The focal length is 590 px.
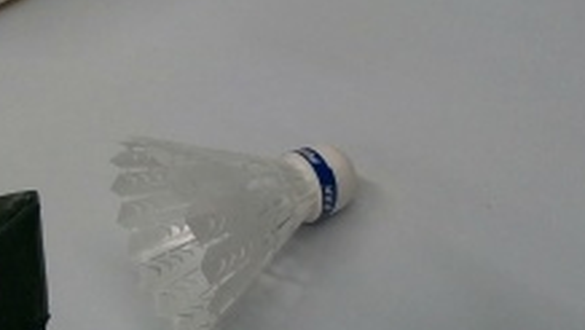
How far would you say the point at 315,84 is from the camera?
268 mm

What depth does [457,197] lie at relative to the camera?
20.8 centimetres

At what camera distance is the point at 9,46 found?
0.33 metres

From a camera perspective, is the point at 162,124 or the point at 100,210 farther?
the point at 162,124

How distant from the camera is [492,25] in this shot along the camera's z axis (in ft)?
0.94

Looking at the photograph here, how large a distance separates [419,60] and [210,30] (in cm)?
11.4

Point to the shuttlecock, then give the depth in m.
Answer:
[232,215], 0.165 m

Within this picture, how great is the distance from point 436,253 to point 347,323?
3.9 centimetres

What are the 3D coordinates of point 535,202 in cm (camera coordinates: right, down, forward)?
(8.3, 1.3, 20.2)

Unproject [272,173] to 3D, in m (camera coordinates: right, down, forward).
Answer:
(-0.007, 0.003, 0.187)

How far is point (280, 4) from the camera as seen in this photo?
0.33m

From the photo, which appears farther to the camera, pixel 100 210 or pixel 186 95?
pixel 186 95

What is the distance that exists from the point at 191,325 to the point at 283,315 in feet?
0.10

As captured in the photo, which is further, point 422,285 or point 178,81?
point 178,81

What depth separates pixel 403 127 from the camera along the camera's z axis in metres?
0.24

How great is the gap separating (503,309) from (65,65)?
24.5 centimetres

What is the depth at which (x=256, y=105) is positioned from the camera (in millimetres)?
262

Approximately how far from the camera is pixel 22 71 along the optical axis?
1.006 feet
